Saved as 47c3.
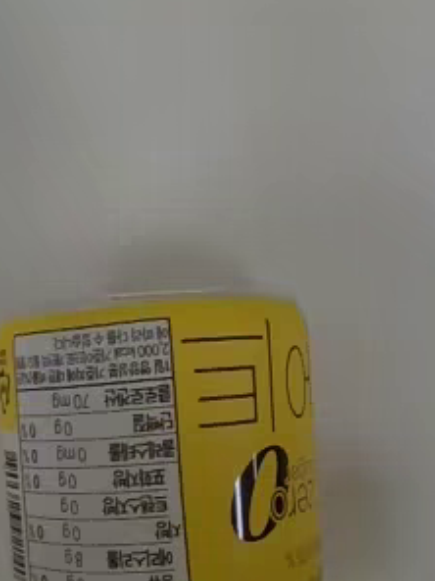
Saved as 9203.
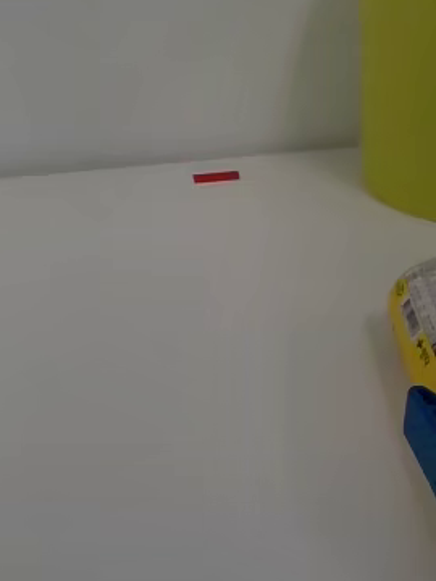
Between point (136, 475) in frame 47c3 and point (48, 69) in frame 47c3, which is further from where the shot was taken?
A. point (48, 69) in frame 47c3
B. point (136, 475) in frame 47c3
A. point (48, 69) in frame 47c3
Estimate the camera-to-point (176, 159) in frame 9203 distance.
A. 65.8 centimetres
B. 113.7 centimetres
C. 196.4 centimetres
A. 65.8 centimetres
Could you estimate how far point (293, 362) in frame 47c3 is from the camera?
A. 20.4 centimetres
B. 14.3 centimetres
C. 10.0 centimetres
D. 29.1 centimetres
B. 14.3 centimetres
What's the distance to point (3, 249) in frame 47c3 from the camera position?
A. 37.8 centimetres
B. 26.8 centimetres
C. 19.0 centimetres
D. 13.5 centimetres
C. 19.0 centimetres
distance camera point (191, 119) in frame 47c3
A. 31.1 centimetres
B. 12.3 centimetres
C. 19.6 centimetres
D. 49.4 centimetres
C. 19.6 centimetres
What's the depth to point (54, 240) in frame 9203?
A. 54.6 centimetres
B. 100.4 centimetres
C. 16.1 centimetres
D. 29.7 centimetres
A. 54.6 centimetres
